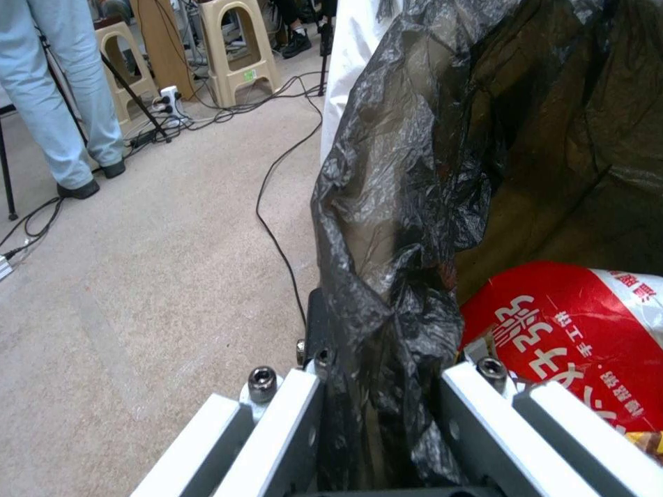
Comparing the surface at (104, 194) with the surface at (17, 325), the object at greater depth is the surface at (104, 194).
The image puts the surface at (51, 288) at a depth of ninety-six centimetres.
The surface at (152, 265) is at a depth of ninety-five centimetres.
Between the surface at (101, 431) and the surface at (55, 314), the one that comes first in depth is the surface at (101, 431).
Measured from the camera, the surface at (341, 86) is sixty-seven centimetres away.
As the crow flies, the surface at (341, 86) to the surface at (51, 288) is ninety-three centimetres.
